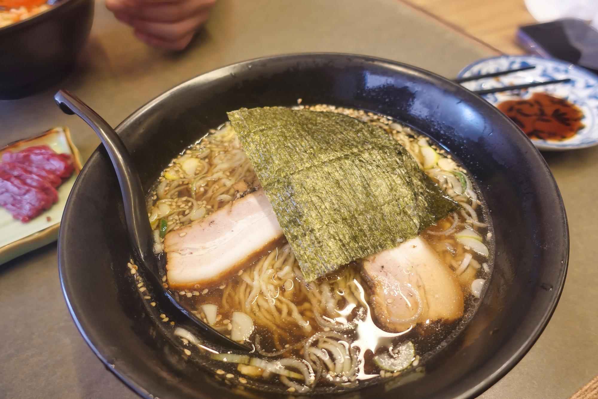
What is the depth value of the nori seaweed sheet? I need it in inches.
Its depth is about 7.3 inches.

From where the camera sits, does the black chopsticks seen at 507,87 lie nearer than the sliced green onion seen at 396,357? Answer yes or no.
no

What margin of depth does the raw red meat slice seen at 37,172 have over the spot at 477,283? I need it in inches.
About 1.4 inches further away.

